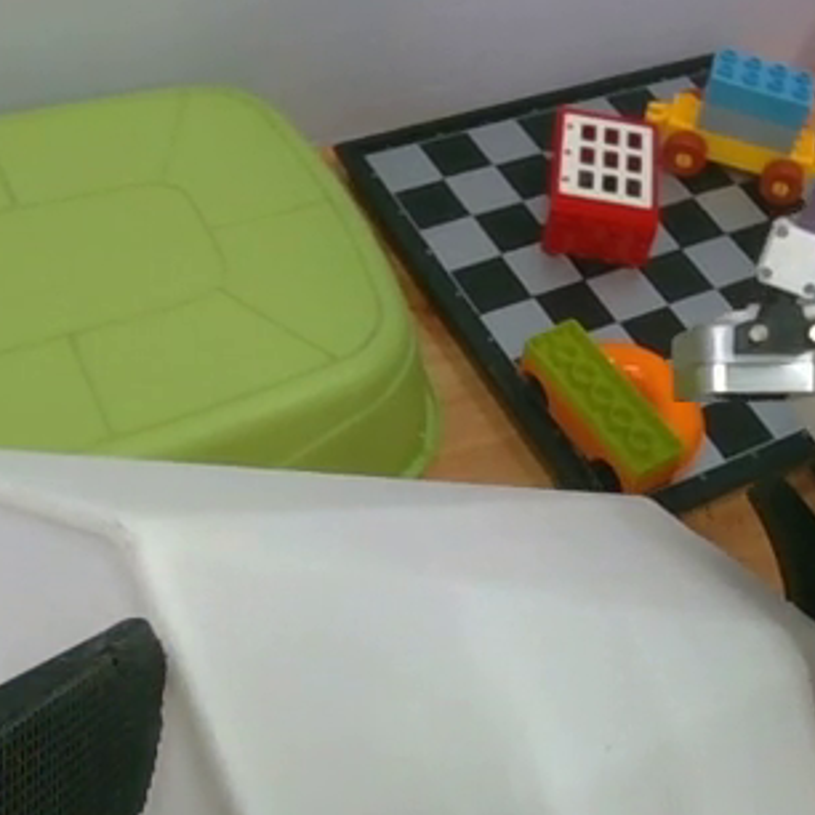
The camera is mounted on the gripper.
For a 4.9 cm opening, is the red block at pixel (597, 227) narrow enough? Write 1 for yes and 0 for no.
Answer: 0
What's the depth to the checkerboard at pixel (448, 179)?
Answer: Somewhere near 70.3 cm.
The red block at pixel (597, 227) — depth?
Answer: It's 66.5 cm away.
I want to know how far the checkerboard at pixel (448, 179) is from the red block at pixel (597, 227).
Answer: Estimated: 10.3 cm.
